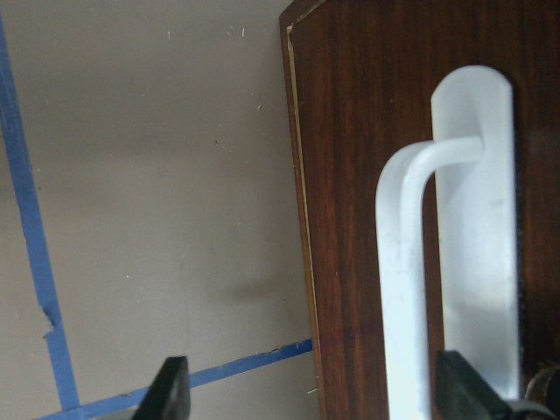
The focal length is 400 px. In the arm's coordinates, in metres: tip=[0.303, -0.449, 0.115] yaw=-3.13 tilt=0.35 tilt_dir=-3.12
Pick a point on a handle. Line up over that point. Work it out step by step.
Handle: pixel (469, 155)
Where the gripper would land: (238, 283)
Offset right in the image ≈ 0.030 m
Offset up in the image ≈ 0.078 m
Image right, in the arm's axes = (cos(yaw), sin(yaw)) = (cos(-3.13), sin(-3.13)) = (-1.000, -0.012)
Image up, in the arm's axes = (-sin(yaw), cos(yaw)) = (0.012, -1.000)
Move = offset right × image right + offset up × image up = 0.030 × (-1.000, -0.012) + 0.078 × (0.012, -1.000) = (-0.029, -0.078) m
Goal = tip + move = (0.303, -0.449) + (-0.029, -0.078) = (0.274, -0.527) m
Length of the move = √((-0.029)² + (-0.078)²) = 0.083 m
Lined up before the move (within 0.02 m)? 0.083 ≥ 0.02, so no
